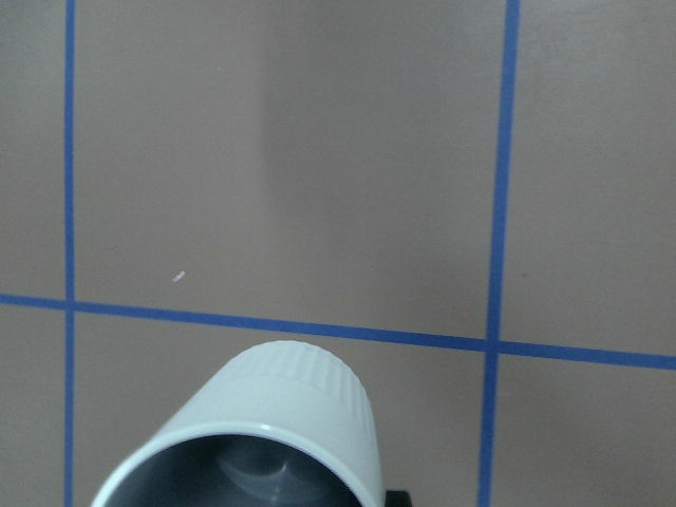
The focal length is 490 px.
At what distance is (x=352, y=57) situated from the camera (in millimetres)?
388

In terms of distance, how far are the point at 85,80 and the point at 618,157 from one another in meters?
0.448

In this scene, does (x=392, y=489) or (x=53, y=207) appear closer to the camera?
(x=392, y=489)

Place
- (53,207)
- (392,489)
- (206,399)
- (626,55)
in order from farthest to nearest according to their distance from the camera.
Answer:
1. (53,207)
2. (392,489)
3. (626,55)
4. (206,399)

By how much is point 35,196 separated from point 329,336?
0.306 meters

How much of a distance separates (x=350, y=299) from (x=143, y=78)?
10.41 inches

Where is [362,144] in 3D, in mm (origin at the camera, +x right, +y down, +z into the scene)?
(19, -86, 389)

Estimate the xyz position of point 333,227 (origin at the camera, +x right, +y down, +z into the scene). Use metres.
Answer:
(-0.005, -0.020, 0.397)

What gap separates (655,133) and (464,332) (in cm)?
19.6

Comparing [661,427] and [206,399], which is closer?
[206,399]

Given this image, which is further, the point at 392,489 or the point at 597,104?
the point at 392,489

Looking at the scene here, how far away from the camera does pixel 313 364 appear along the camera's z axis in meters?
0.156

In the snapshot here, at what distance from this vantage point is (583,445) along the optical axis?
0.364 m

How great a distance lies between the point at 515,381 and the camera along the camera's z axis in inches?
14.64

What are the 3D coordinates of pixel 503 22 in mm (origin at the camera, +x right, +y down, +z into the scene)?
(122, -170, 362)

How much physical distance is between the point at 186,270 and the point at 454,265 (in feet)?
0.748

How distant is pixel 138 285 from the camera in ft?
1.433

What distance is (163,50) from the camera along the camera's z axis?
422 mm

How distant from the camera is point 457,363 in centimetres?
38.0

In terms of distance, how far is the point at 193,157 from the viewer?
421 mm

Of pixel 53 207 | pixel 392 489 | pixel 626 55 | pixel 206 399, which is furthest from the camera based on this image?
pixel 53 207

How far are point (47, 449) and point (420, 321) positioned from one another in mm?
379

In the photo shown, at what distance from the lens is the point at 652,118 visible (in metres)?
0.344
